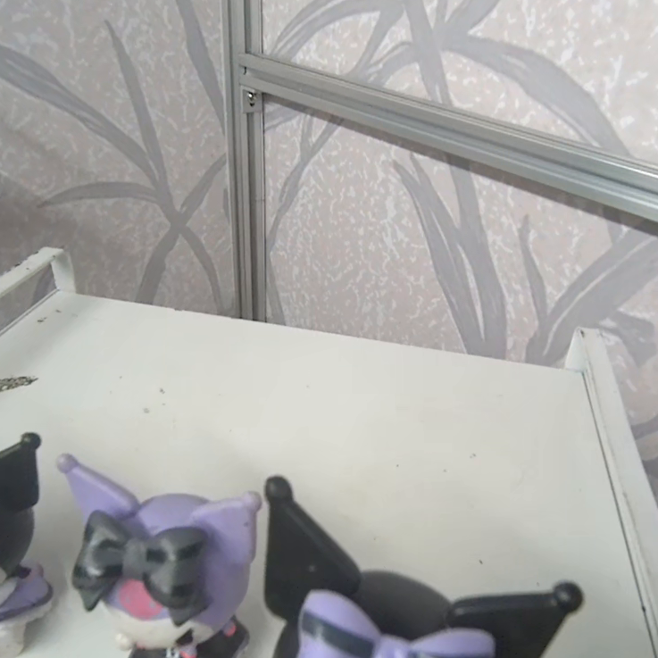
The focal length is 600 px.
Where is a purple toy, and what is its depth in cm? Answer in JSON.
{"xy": [166, 553], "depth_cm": 13.2}
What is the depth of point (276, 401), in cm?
27.2
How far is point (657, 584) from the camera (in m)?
0.176
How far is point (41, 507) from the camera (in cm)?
21.3
